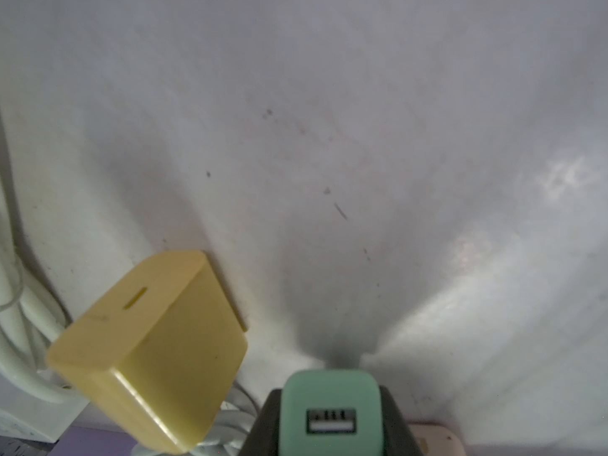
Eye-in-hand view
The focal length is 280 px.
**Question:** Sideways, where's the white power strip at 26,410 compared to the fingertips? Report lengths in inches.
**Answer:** left by 8.1

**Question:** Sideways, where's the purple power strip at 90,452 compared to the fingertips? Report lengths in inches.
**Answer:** left by 8.9

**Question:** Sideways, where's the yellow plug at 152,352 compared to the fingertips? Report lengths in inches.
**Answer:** left by 1.8

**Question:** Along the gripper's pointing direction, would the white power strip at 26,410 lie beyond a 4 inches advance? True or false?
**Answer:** false

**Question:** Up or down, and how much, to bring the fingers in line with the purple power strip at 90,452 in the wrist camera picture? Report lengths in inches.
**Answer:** down by 7.7

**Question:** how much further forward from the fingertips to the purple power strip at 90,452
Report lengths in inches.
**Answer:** 3.7

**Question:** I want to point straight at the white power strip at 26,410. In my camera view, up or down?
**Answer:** down

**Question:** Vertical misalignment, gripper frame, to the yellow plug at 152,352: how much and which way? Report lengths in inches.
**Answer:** up by 1.3

